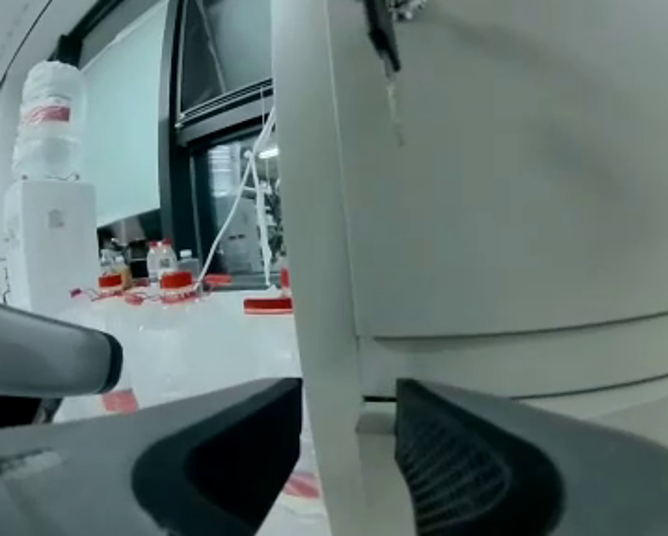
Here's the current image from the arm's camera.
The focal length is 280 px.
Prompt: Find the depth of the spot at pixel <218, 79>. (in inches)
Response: 46.5 in

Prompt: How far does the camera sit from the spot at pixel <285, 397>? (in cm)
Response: 9.5 cm

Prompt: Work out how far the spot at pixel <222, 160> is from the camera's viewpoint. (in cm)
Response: 118.2 cm

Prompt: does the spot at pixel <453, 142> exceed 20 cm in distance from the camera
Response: no

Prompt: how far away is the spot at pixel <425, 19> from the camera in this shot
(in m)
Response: 0.087 m

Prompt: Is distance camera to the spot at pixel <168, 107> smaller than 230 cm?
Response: yes

